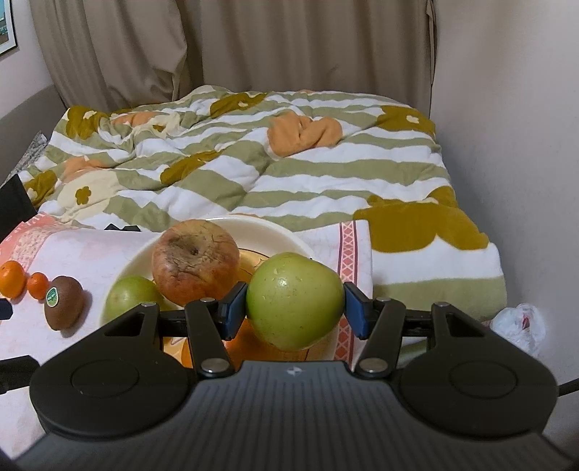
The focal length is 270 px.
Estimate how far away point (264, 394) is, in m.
0.05
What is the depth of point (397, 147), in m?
0.68
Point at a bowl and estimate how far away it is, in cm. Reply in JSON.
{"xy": [260, 239], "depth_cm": 24.3}
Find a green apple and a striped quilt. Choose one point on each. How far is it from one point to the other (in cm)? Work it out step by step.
Green apple: at (294, 300), depth ≈ 11.2 cm
Striped quilt: at (300, 161), depth ≈ 70.6 cm
Gap across the image ≈ 20.0 cm
Depth gap = 70.6 - 11.2 = 59.4 cm
Distance = √(gap across the image² + depth gap²) = √(20.0² + 59.4²) = 62.7 cm
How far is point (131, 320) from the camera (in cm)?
7.7
